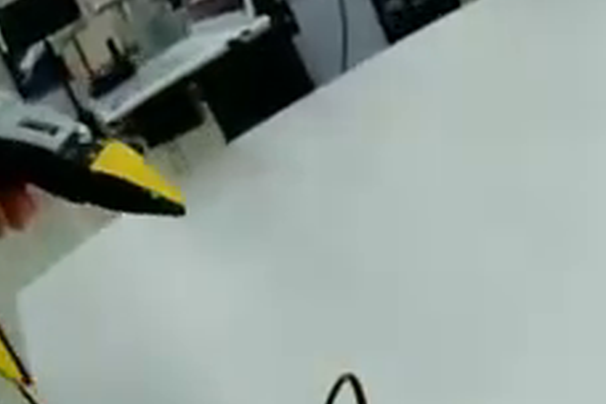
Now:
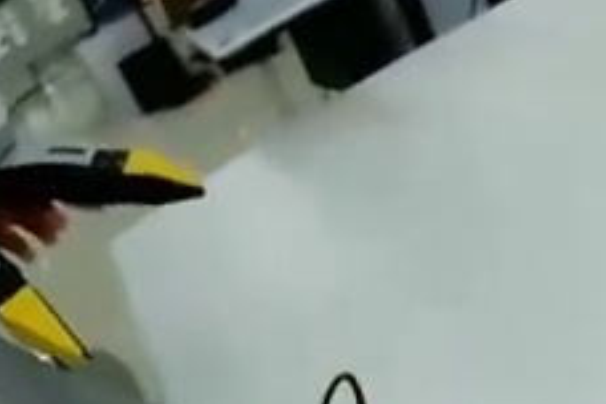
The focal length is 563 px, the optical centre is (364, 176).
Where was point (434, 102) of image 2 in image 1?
[295, 148]
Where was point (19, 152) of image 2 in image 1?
moved
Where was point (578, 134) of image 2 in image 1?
[408, 163]
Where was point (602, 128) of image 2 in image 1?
[431, 156]
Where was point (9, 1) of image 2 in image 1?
out of view
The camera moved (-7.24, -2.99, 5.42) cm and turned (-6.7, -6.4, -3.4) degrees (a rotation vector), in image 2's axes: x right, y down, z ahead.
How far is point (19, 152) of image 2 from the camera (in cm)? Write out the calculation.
Match in image 1: it moved, so can't triangulate
Estimated depth ~ 27.9 cm
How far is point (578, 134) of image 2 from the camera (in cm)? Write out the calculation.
Match in image 1: (408, 163)
Lens distortion: too large to triangulate
Estimated depth ~ 41.2 cm
